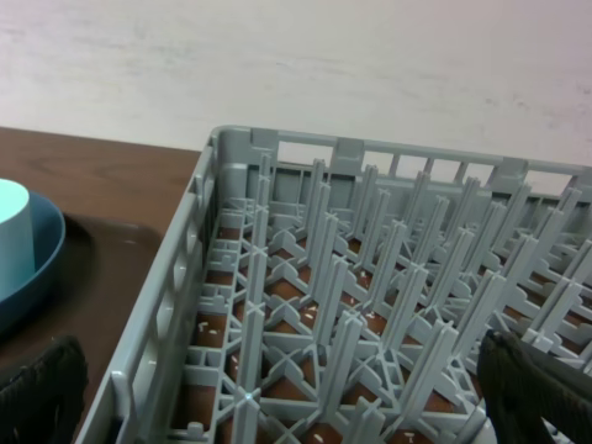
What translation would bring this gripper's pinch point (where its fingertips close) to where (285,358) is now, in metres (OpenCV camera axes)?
(-0.002, 0.058, 0.176)

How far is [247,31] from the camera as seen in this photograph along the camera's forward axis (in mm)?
513

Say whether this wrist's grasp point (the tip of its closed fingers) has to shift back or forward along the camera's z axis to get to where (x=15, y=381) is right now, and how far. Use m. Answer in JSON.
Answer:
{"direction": "back", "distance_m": 0.026}

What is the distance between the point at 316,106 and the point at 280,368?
39.5cm

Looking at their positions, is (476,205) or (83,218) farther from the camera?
(476,205)

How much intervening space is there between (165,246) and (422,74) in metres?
0.45

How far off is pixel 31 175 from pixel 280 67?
346mm

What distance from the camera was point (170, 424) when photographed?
0.755 feet

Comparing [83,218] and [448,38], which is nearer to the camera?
[83,218]

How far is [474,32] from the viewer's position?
0.51m

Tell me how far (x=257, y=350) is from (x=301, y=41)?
42.5 cm

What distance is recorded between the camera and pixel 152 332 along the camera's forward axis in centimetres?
19.4

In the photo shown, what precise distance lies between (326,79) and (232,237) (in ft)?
0.88

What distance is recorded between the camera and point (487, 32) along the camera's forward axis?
51.3cm

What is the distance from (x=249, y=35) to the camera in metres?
0.52

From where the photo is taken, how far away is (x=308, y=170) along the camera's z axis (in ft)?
1.47

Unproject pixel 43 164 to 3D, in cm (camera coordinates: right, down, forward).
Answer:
(-32.9, -7.5, 50.0)

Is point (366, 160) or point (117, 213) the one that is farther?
point (366, 160)

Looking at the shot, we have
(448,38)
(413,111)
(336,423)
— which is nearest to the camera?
(336,423)

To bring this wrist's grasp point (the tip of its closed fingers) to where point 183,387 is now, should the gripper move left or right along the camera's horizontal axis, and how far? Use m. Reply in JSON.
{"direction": "left", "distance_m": 0.069}

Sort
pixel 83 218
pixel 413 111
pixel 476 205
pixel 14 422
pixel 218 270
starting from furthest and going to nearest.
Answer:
pixel 413 111 > pixel 476 205 > pixel 83 218 > pixel 218 270 > pixel 14 422

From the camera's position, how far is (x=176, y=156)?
57.6cm

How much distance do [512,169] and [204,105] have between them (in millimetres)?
400

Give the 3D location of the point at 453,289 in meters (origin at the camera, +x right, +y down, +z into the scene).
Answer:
(0.145, 0.062, 0.379)

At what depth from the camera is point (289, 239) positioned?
0.40 meters

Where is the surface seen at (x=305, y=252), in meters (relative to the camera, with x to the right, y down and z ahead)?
(0.008, 0.030, 0.394)

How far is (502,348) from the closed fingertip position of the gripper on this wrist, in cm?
5.1
